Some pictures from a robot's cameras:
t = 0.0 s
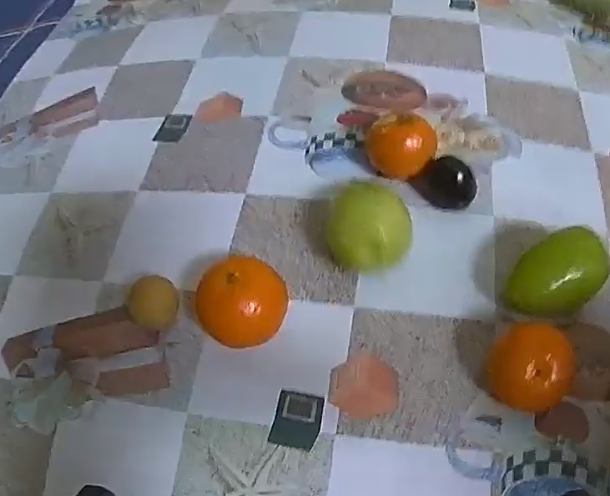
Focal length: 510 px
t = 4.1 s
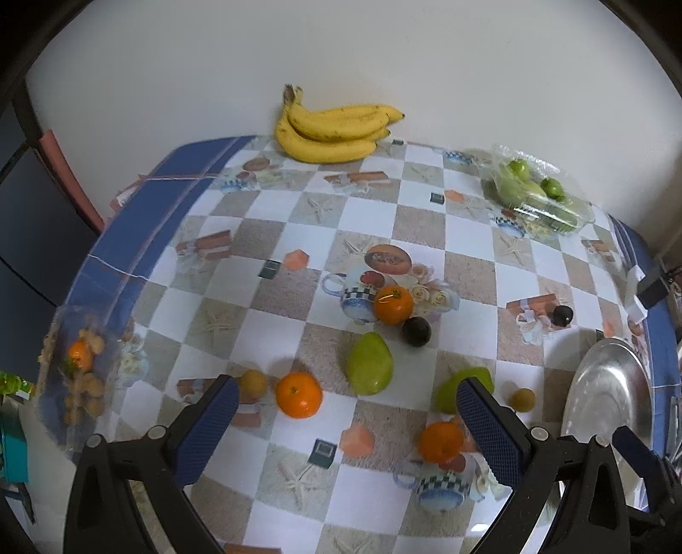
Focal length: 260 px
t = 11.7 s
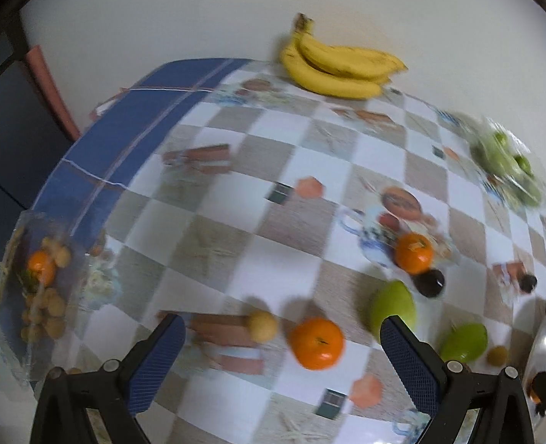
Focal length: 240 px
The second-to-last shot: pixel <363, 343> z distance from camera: 217 mm
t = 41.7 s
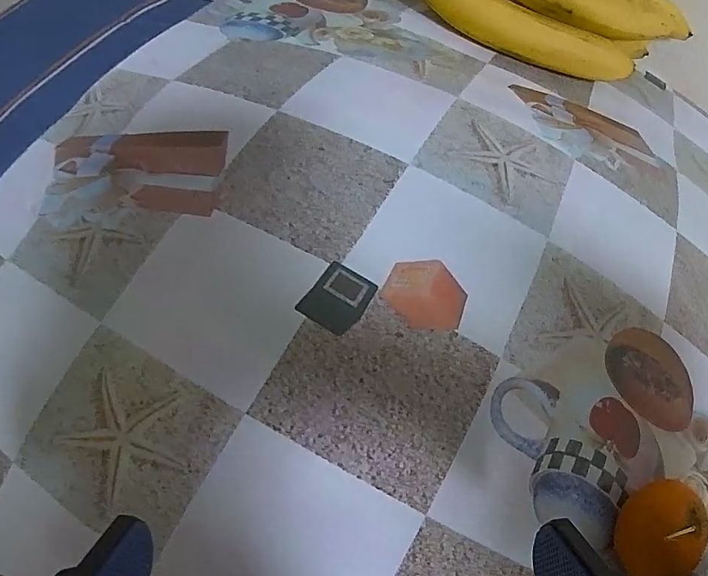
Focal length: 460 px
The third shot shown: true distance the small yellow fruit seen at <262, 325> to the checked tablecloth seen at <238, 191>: 139 mm
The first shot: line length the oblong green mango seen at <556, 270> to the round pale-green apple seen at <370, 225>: 84 mm
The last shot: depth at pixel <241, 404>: 141 mm
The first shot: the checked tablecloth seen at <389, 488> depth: 188 mm
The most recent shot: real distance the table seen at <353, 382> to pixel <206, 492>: 59 mm
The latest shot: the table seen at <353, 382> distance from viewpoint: 148 mm
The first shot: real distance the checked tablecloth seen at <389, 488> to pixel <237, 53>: 303 mm
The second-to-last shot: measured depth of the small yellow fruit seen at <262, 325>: 161 mm
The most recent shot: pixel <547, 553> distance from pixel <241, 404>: 102 mm
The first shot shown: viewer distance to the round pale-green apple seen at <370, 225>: 220 mm
